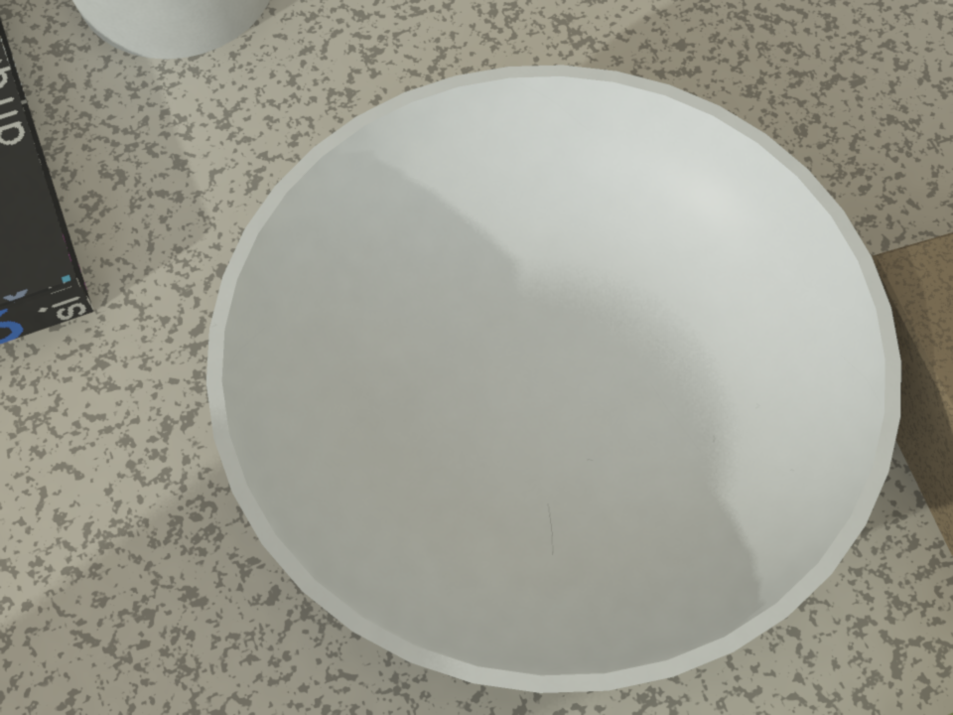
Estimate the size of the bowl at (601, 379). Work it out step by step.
Actual size ~ 13.3 cm
Endpoints: (206, 379), (899, 379)
Apparent size = 899 - 206 = 693 px
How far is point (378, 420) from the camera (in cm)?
29.1
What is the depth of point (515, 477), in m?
0.286
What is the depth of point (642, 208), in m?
0.304
